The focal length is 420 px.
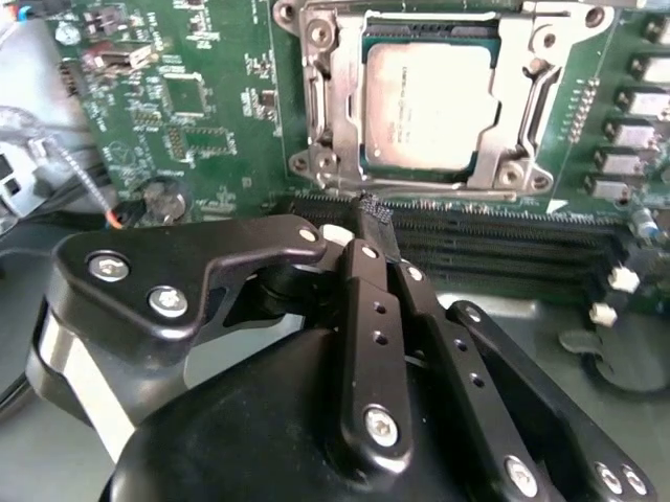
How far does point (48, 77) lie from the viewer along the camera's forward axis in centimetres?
18.7

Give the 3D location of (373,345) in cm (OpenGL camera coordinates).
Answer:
(0.8, -1.9, -8.0)

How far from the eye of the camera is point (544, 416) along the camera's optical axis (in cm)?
9.1

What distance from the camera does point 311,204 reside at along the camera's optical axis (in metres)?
0.18

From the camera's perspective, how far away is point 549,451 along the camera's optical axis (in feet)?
0.28

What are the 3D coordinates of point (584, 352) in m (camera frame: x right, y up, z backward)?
(0.107, -0.045, -0.175)

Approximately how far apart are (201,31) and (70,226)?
163mm

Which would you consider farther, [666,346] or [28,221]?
[28,221]

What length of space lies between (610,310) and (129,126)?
0.709ft

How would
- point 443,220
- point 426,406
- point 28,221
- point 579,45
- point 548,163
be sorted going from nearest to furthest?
1. point 426,406
2. point 579,45
3. point 548,163
4. point 443,220
5. point 28,221

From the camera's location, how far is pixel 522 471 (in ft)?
0.22

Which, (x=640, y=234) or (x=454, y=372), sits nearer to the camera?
(x=454, y=372)

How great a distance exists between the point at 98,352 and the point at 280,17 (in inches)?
4.68

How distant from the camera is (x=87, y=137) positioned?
208 millimetres

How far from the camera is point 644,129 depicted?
5.18 inches

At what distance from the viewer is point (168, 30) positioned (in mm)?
148

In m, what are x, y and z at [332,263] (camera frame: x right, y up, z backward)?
(0.000, -0.004, -0.117)

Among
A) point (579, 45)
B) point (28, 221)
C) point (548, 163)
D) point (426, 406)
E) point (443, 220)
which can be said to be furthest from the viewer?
point (28, 221)

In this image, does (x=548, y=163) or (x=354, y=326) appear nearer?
(x=354, y=326)

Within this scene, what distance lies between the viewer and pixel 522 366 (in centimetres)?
10.4

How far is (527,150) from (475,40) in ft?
0.14

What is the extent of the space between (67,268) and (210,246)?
29 millimetres
